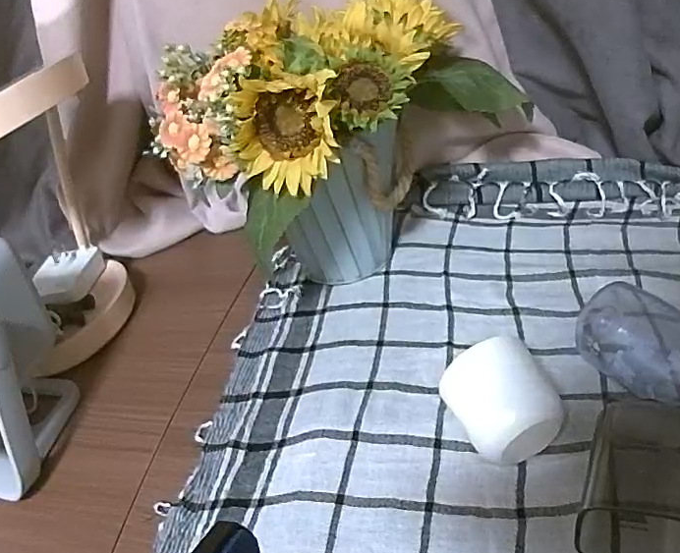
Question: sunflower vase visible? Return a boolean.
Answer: True

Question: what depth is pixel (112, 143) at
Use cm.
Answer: ~75.7 cm

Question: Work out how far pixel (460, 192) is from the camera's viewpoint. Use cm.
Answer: ~66.7 cm

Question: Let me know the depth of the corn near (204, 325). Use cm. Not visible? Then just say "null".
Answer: null

